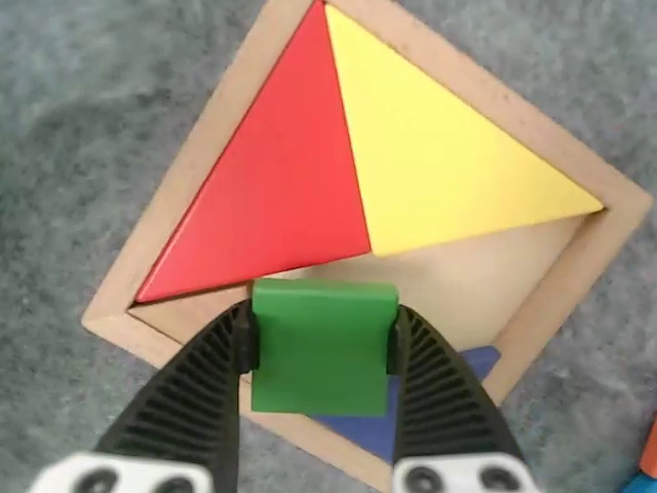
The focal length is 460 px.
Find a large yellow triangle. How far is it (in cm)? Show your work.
Position in the image: (446, 177)
Opposite edges: (369, 235), (466, 103)
Apparent span = sqrt((466 - 369)^2 + (235 - 103)^2) = 164 px
Real span: about 4.5 cm
Depth = focal length * real span / apparent span = 460 * 4.5 / 164 = 12.6 cm
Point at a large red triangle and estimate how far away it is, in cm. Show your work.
Position in the image: (277, 207)
Opposite edges: (225, 149), (366, 235)
Apparent span = sqrt((366 - 225)^2 + (235 - 149)^2) = 165 px
Real span: about 4.5 cm
Depth = focal length * real span / apparent span = 460 * 4.5 / 165 = 12.5 cm
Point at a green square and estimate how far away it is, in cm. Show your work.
Position in the image: (324, 329)
Opposite edges: (322, 413), (325, 281)
Apparent span = sqrt((325 - 322)^2 + (413 - 281)^2) = 132 px
Real span: about 3.6 cm
Depth = focal length * real span / apparent span = 460 * 3.6 / 132 = 12.5 cm
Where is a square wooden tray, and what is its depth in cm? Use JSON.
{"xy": [565, 254], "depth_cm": 14.2}
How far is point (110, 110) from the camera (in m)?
0.131
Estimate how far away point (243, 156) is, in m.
0.126
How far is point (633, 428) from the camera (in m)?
0.161
